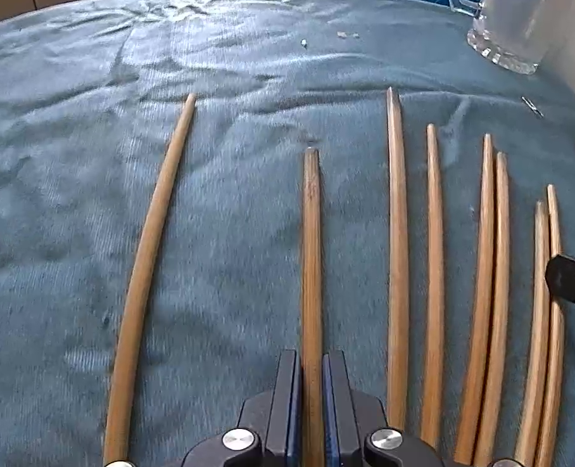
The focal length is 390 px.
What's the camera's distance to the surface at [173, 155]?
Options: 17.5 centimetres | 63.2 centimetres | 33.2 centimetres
17.5 centimetres
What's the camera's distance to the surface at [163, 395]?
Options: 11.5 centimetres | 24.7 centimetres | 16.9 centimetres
11.5 centimetres
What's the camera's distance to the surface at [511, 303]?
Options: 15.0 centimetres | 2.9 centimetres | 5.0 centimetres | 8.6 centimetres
15.0 centimetres
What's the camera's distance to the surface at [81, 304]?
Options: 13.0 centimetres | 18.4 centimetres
13.0 centimetres
